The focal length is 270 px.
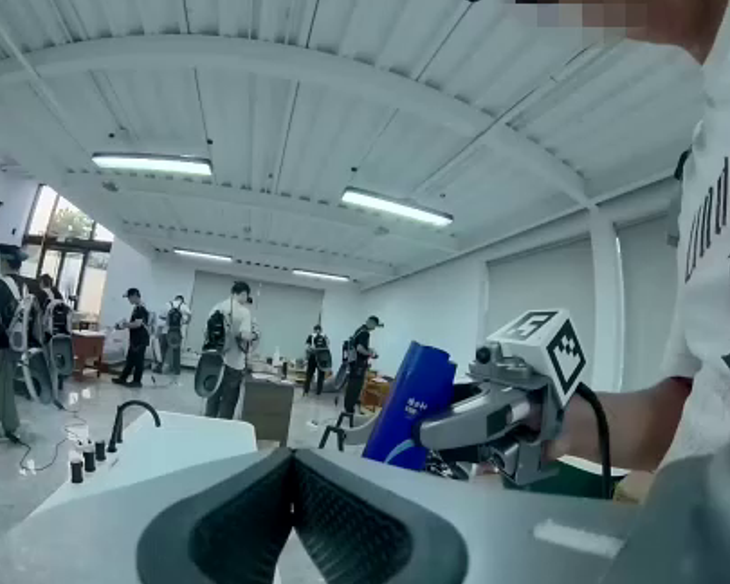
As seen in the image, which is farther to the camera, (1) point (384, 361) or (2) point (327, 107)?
(1) point (384, 361)

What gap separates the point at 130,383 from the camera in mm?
3003

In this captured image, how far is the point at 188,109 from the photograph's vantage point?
1716 mm

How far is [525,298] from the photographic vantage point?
11.495 feet

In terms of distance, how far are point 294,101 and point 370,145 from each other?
76.0 centimetres

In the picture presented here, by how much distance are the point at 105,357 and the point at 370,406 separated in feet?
16.801

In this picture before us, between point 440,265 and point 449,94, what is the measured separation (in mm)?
3224

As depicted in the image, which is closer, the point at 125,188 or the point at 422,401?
the point at 422,401

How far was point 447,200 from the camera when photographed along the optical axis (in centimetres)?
317.3

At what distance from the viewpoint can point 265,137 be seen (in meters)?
2.192

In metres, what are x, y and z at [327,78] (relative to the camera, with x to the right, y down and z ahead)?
(-0.155, -1.323, 1.481)

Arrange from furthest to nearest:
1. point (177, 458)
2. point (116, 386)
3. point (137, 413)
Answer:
1. point (116, 386)
2. point (137, 413)
3. point (177, 458)

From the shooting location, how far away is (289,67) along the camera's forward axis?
138.6 centimetres

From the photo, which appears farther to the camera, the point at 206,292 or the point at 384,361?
the point at 384,361

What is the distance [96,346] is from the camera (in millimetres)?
2854

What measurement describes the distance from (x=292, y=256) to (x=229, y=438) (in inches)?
153.94

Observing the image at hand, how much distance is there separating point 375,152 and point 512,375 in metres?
2.563

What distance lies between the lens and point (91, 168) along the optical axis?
2.113 m

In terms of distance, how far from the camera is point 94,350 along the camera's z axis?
9.244ft

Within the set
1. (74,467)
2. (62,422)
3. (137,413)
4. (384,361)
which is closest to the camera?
(74,467)

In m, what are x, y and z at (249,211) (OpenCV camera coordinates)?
(-1.607, -1.203, 3.641)

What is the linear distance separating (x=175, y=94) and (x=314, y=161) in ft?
4.541

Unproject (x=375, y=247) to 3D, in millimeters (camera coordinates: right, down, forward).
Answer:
(192, -750, 4739)
